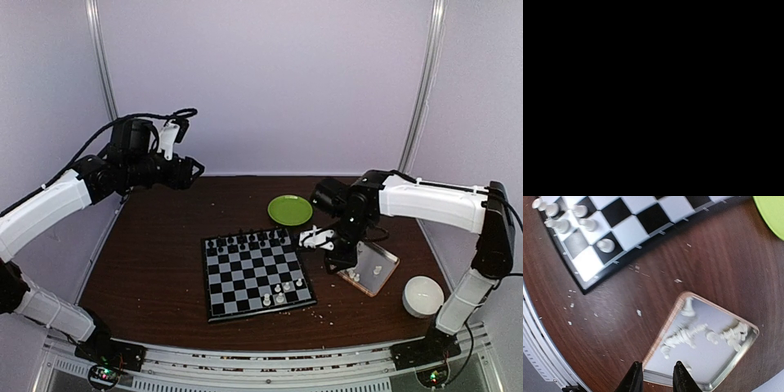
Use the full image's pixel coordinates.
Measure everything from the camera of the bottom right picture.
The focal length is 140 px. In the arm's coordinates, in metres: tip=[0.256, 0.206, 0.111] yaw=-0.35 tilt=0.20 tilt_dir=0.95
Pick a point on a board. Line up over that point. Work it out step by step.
Board: pixel (625, 226)
Going straight down, the gripper lands at: (653, 316)
Offset right in the image ≈ -0.030 m
Offset up in the image ≈ 0.117 m
Image right, in the arm's axes = (cos(yaw), sin(yaw)) = (cos(-0.35), sin(-0.35)) = (0.939, -0.343)
Image up, in the arm's axes = (-sin(yaw), cos(yaw)) = (0.343, 0.939)
Move = offset right * image right + offset up * image up = -0.030 * (0.939, -0.343) + 0.117 * (0.343, 0.939) = (0.012, 0.120) m
Goal = tip + move = (0.256, 0.206) + (0.012, 0.120) = (0.268, 0.326) m
Distance to move = sqrt(0.012^2 + 0.120^2) = 0.121 m
Lined up before moving (within 0.02 m)? 0.121 >= 0.02, so no
